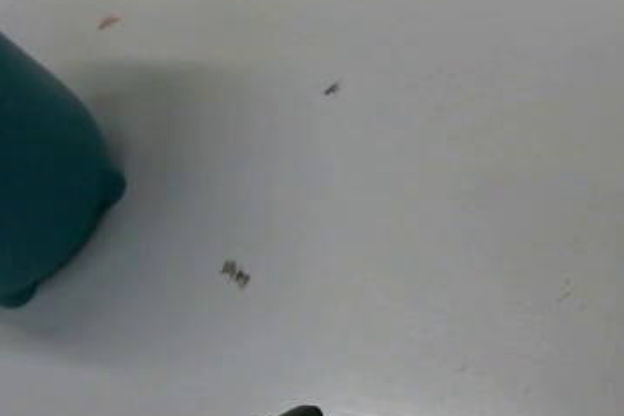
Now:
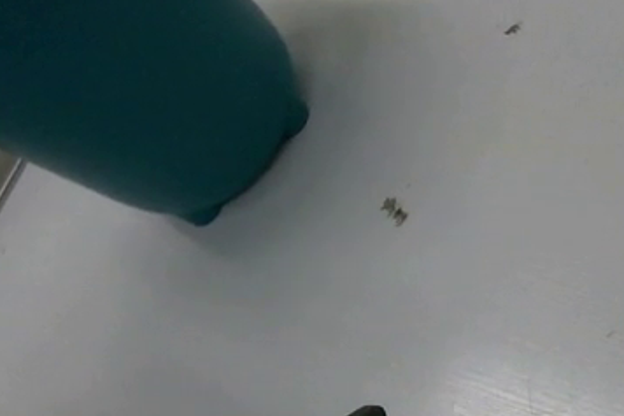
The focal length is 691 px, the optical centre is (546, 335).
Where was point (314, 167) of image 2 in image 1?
[140, 237]
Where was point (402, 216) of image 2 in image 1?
[244, 279]
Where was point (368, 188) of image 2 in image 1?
[203, 252]
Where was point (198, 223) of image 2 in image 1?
[10, 306]
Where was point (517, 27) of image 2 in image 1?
[336, 87]
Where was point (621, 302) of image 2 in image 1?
[469, 338]
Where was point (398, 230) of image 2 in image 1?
[241, 293]
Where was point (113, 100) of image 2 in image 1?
out of view
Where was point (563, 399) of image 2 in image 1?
out of view
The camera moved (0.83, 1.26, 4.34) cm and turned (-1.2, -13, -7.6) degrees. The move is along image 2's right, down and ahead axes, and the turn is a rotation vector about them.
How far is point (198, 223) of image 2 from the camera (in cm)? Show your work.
Same point in image 1: (10, 306)
Lens distortion: too large to triangulate
Depth ~ 60.7 cm
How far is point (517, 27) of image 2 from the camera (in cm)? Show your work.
Same point in image 1: (336, 87)
Lens distortion: small
With the camera's turn undone = (336, 87) rotated by (1.2, 13, 7.6) degrees = (531, 65)
Shift in y = 65 - 27 = 38 px
Pixels from centre = 65 - 335 = -270 px
Depth = (focal length * move down - pixels from centre * move ahead) / shift = (691 * 1.26 - (-270) * 4.34) / 38 = (870.66 - (-1171.8)) / 38 = 2042.46 / 38 = 53.7 cm
